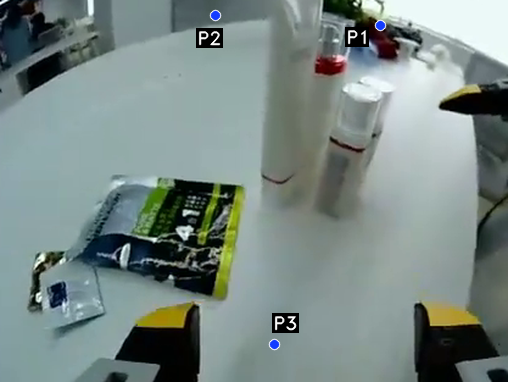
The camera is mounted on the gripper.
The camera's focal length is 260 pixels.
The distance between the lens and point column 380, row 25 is seventy-eight centimetres.
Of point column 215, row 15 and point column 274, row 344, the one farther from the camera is point column 215, row 15.
